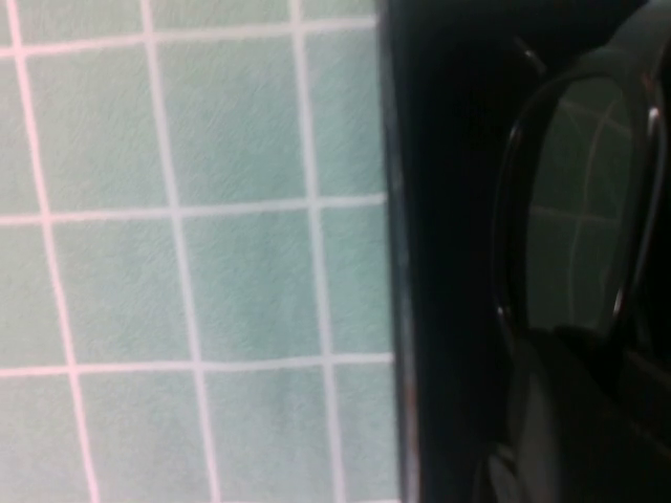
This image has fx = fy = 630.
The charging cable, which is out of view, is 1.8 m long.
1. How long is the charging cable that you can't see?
1.8 m
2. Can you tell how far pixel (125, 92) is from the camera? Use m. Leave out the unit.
0.221
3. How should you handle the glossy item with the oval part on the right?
Gently, without scratching the oval.
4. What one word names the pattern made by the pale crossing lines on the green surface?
Grid
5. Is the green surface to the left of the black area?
Yes, it is.
